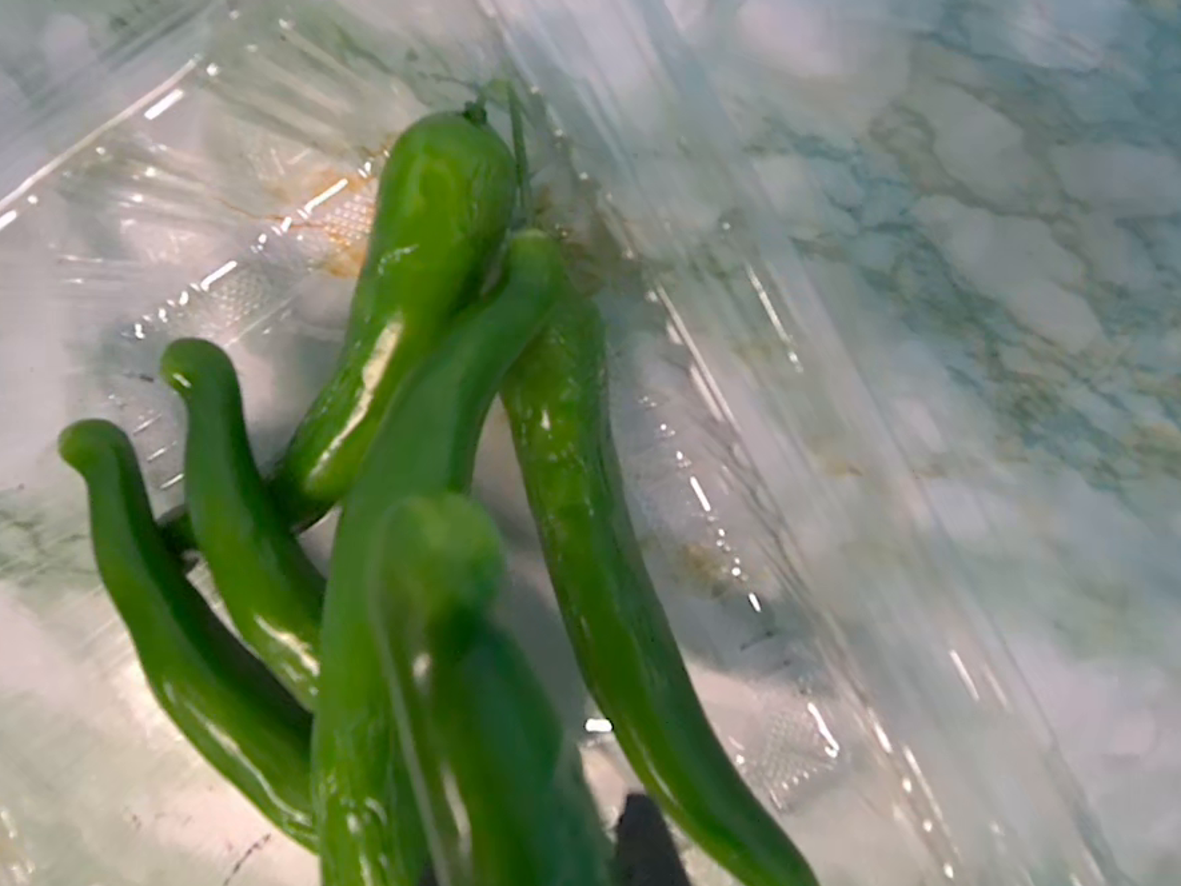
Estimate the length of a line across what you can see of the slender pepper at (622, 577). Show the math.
Actual size ≈ 9.0 cm
Opposite edges: (532, 342), (739, 880)
Size in pixels = √((739 − 532)² + (880 − 342)²) = 576 px
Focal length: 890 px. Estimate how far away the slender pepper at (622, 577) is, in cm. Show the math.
Depth = focal length × actual size / size in pixels = 890 × 9.0 / 576 = 13.9 cm
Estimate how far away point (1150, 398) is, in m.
0.153
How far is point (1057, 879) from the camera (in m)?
0.162
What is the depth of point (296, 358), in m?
0.173
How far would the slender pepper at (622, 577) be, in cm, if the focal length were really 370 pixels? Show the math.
Depth = focal length × actual size / size in pixels = 370 × 9.0 / 576 = 5.8 cm
